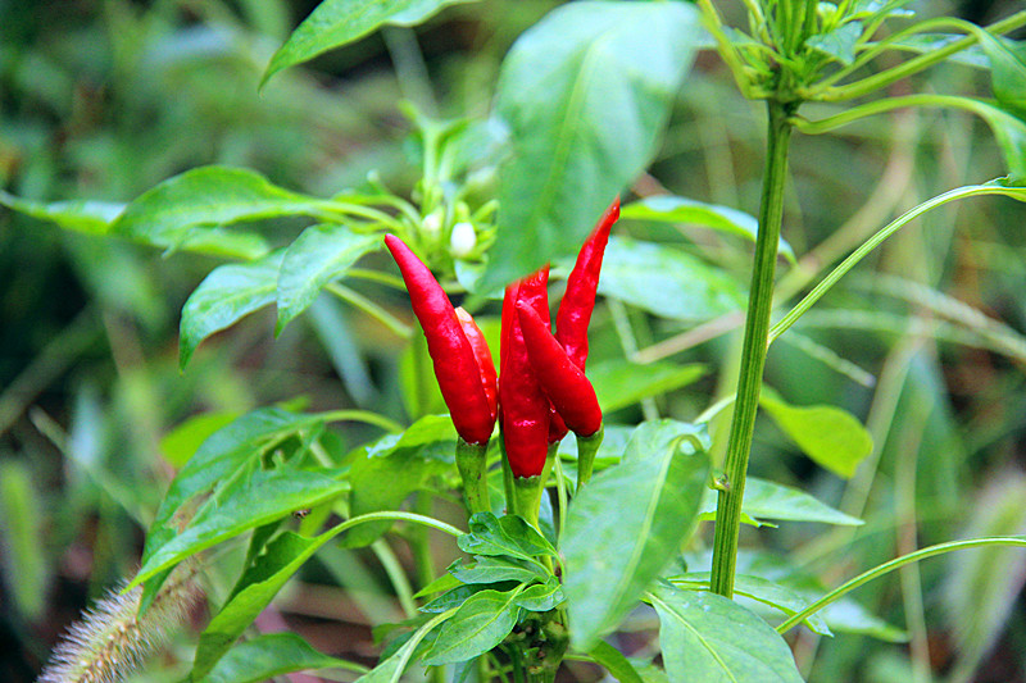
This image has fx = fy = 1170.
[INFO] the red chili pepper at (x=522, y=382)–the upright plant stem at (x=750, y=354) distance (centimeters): 5
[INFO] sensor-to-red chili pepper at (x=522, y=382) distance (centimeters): 26
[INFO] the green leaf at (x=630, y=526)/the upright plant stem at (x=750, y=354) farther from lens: upright plant stem
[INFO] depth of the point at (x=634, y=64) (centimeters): 20
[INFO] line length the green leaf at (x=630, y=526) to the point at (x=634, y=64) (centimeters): 9
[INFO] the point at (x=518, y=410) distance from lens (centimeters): 26
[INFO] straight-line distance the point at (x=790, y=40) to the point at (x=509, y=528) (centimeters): 12
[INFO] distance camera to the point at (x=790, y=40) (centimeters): 25
